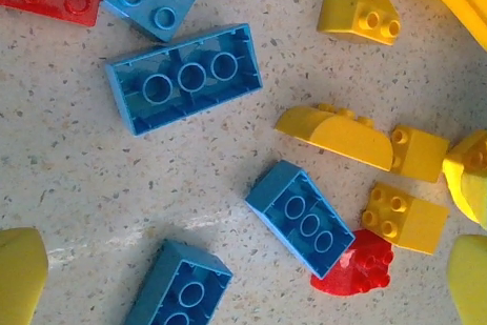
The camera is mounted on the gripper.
<question>If the yellow brick at column 358, row 14 tows the blue lego at column 187, row 282 behind it, which way is the pair heading in the image, right or left?</question>
<answer>right</answer>
<question>To slide the yellow brick at column 358, row 14 horizontally in the image until it touches the blue lego at column 187, row 282, which way does the yellow brick at column 358, row 14 move, left or right?</question>
<answer>left</answer>
<question>Ranking the objects by how close they appear to the image's bottom edge, closest first, does the yellow brick at column 358, row 14 rank above the blue lego at column 187, row 282?</question>
<answer>no</answer>
